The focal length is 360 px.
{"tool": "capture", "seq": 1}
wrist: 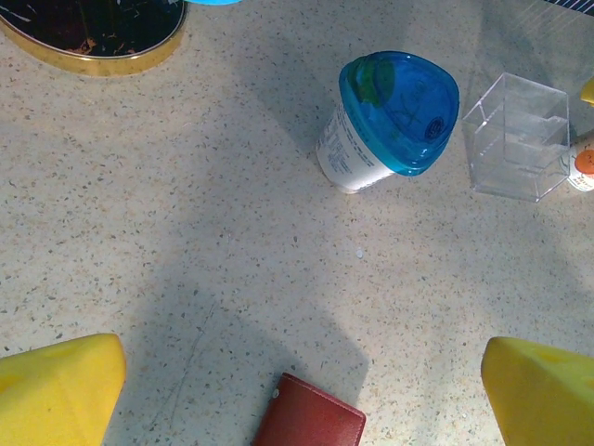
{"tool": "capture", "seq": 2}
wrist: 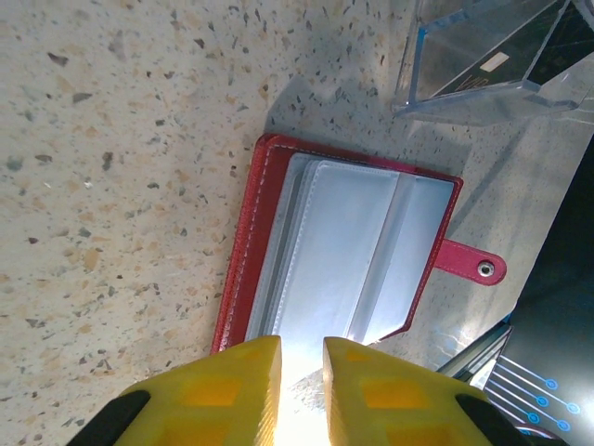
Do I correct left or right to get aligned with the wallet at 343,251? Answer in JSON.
{"result": "right"}
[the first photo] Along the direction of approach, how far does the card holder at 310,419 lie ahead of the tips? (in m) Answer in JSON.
{"result_m": 0.099}
